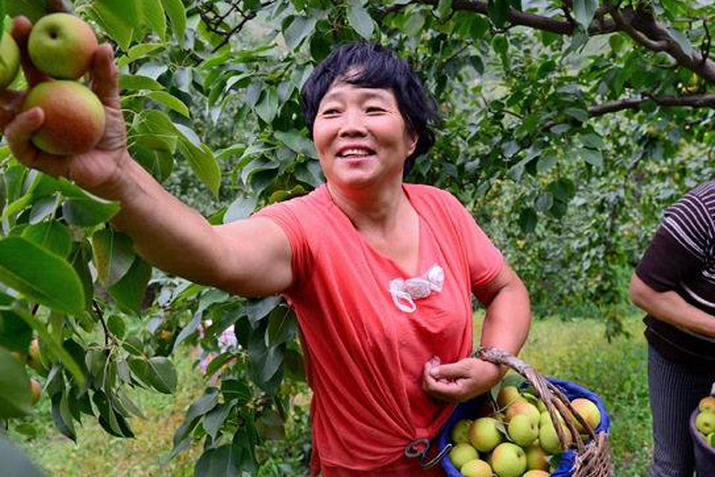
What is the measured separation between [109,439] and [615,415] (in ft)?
11.3

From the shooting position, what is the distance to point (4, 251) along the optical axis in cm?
45

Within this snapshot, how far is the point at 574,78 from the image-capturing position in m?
2.46

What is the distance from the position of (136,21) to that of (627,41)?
3099 millimetres

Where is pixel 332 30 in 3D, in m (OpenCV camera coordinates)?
(-0.07, -0.62, 1.81)

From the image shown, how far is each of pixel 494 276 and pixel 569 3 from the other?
3.21ft

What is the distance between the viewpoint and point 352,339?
1.26m

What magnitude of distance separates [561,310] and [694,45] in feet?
17.7

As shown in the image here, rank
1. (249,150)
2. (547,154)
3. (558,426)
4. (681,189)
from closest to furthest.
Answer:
1. (558,426)
2. (249,150)
3. (547,154)
4. (681,189)

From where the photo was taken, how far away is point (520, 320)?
1537 millimetres

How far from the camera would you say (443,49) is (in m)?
2.46

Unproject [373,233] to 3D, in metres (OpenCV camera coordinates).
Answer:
(0.04, -0.01, 1.39)

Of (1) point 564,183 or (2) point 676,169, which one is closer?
(1) point 564,183

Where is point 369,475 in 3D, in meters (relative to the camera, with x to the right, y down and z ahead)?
(0.03, 0.52, 1.35)

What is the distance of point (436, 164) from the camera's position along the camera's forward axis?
2.49m

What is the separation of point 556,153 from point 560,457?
127 centimetres

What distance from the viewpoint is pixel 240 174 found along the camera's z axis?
1.75m

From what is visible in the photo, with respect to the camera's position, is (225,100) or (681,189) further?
(681,189)

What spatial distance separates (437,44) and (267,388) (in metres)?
1.56

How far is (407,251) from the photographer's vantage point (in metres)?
1.41

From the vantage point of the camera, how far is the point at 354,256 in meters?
1.28

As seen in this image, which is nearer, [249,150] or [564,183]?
[249,150]

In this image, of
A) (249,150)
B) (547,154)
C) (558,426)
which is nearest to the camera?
(558,426)
